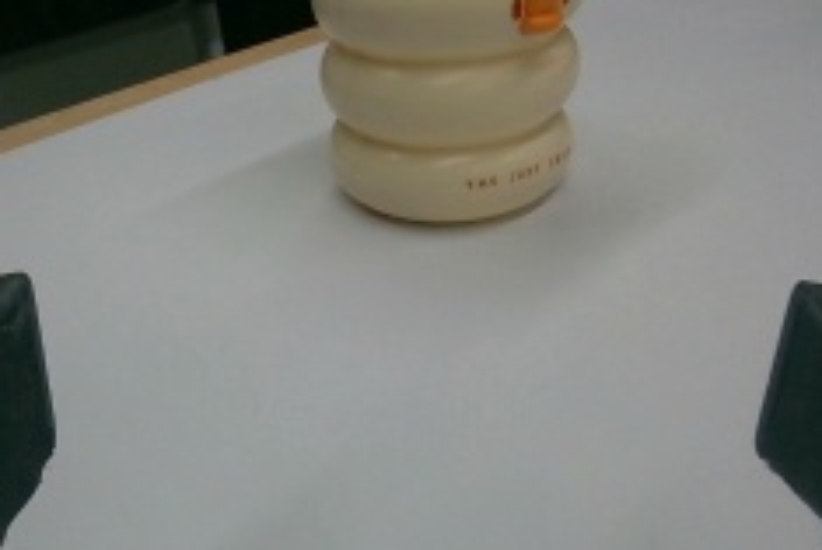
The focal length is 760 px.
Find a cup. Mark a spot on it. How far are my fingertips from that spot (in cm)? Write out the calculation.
Where the fingertips would meet: at (418, 383), depth ≈ 11.2 cm
Cup: at (449, 64), depth ≈ 26.8 cm
Ahead = object depth - fingertip depth = 26.8 - 11.2 = 15.6 cm
Right of the fingertips ≈ 2.6 cm
Down from the fingertips ≈ -10.3 cm
Total distance = √(ahead² + right² + down²) = √(15.6² + 2.6² + (-10.3)²) = 18.9 cm
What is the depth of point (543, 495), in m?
0.192
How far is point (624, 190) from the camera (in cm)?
32.0
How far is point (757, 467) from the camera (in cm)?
19.3
